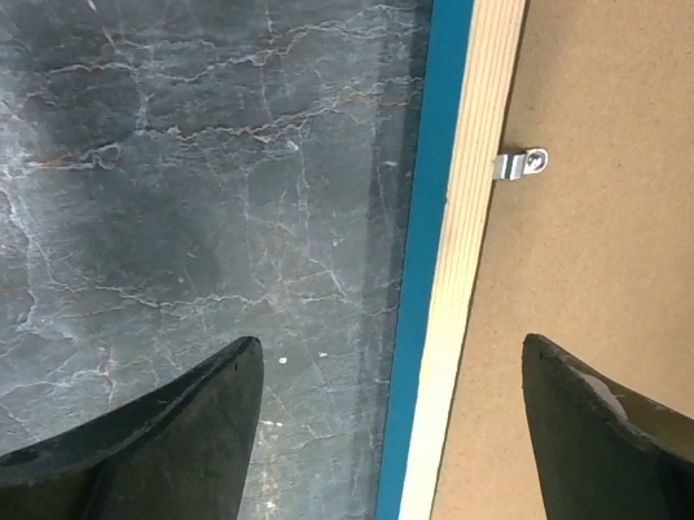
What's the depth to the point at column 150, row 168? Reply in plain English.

The range from the camera to the point at column 150, row 168 is 5.7 in.

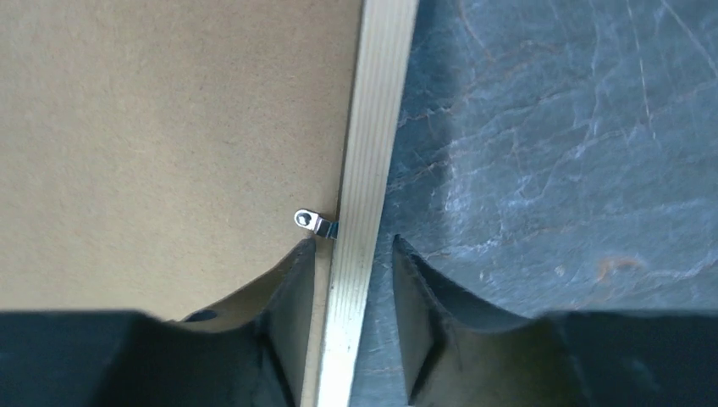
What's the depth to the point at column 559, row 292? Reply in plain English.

The range from the camera to the point at column 559, row 292 is 6.3 in.

